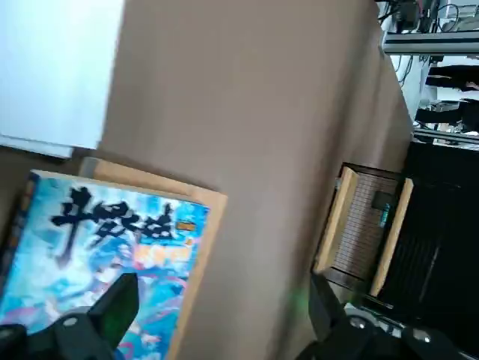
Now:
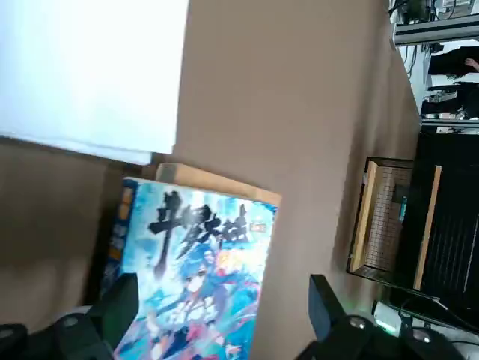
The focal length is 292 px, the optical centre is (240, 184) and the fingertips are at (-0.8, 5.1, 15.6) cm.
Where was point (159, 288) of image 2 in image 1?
[62, 277]
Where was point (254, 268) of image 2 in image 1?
[178, 264]
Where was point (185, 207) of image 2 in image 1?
[97, 202]
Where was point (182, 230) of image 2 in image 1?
[93, 224]
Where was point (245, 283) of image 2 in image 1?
[168, 278]
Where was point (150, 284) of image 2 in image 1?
[51, 273]
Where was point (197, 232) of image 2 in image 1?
[111, 227]
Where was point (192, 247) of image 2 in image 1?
[104, 241]
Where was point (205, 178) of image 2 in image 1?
[131, 175]
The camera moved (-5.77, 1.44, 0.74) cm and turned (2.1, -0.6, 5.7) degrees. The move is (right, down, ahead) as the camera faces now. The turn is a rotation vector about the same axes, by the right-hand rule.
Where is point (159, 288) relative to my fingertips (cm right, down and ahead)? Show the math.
Same point in image 1: (62, 277)
Lens distortion: small
With the camera's turn undone = (62, 277) rotated by (-2.1, 0.6, -5.7) degrees = (74, 306)
Disparity in x = 74 - 159 = -85 px
Pixels from centre = 74 - 240 = -166 px
Depth = (focal length * move right - pixels from centre * move ahead) / disparity = (292 * (-5.77) - (-166) * 0.74) / (-85) = (-1684.84 - (-122.84)) / (-85) = -1562 / (-85) = 18.4 cm
Right of the camera = (x - centre x) * depth / focal length = (159 - 240) * 18.4 / 292 = -5.1 cm
Down from the camera = (y - centre y) * depth / focal length = (288 - 184) * 18.4 / 292 = 6.6 cm
Offset = (right, down, depth) - fingertips = (-5.1, 6.6, 18.4) - (-0.8, 5.1, 15.6) = (-4.3, 1.5, 2.8) cm
Between the fingers? no
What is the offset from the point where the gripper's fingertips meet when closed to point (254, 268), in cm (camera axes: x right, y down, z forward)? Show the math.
Same point in image 1: (178, 264)
Lens distortion: small
With the camera's turn undone = (178, 264) rotated by (-2.1, 0.6, -5.7) degrees = (189, 281)
Disparity in x = 189 - 254 = -65 px
Pixels from centre = 189 - 240 = -51 px
Depth = (focal length * move right - pixels from centre * move ahead) / disparity = (292 * (-5.77) - (-51) * 0.74) / (-65) = (-1684.84 - (-37.74)) / (-65) = -1647.1 / (-65) = 25.3 cm
Right of the camera = (x - centre x) * depth / focal length = (254 - 240) * 25.3 / 292 = 1.2 cm
Down from the camera = (y - centre y) * depth / focal length = (268 - 184) * 25.3 / 292 = 7.3 cm
Offset = (right, down, depth) - fingertips = (1.2, 7.3, 25.3) - (-0.8, 5.1, 15.6) = (2.0, 2.2, 9.7) cm
Between the fingers? no
